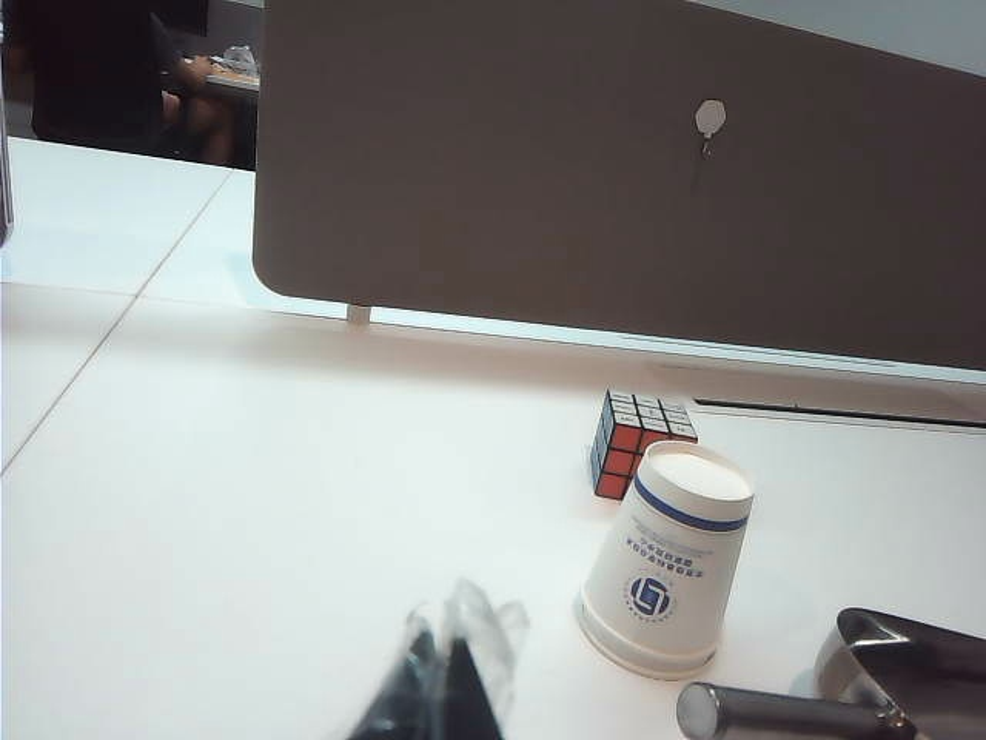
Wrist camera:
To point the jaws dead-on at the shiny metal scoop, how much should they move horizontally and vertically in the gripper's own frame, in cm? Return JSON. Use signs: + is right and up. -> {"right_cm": 19.8, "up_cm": -21.5}
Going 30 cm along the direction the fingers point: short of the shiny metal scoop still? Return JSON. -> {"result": false}
